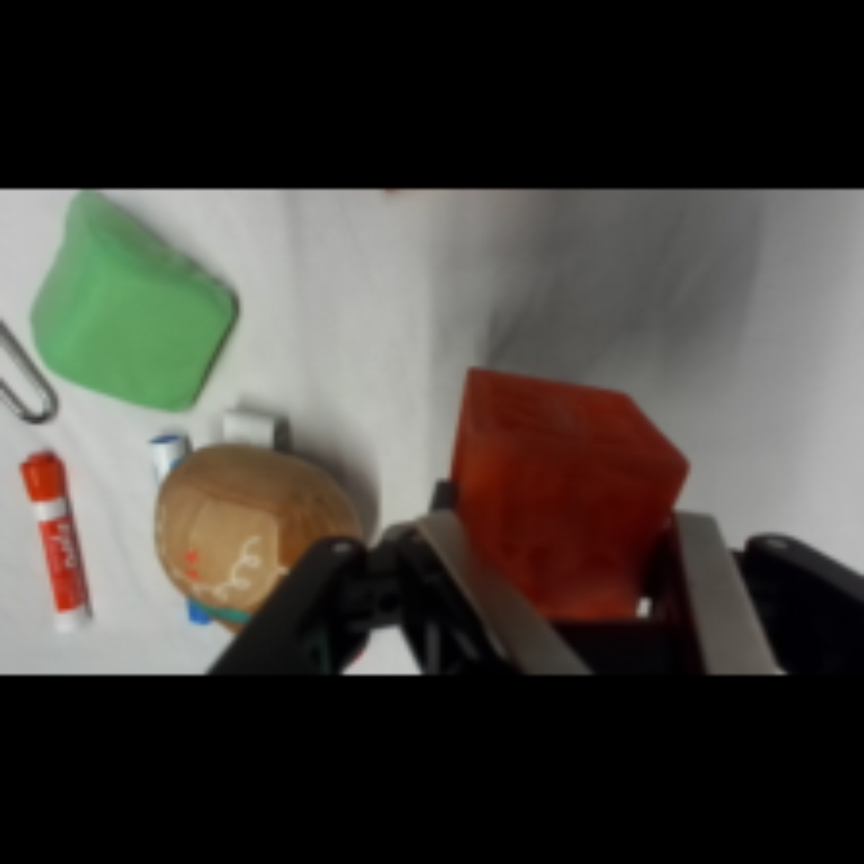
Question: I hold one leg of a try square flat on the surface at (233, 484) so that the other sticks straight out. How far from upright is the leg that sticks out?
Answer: 63 degrees

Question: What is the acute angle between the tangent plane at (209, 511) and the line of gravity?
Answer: 51 degrees

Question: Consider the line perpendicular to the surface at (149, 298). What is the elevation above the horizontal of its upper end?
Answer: 50 degrees

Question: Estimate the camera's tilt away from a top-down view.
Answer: 16 degrees

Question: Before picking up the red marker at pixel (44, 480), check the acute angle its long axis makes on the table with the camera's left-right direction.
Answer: 89 degrees

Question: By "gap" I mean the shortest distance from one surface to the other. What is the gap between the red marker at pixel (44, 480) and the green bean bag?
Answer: 8.0cm

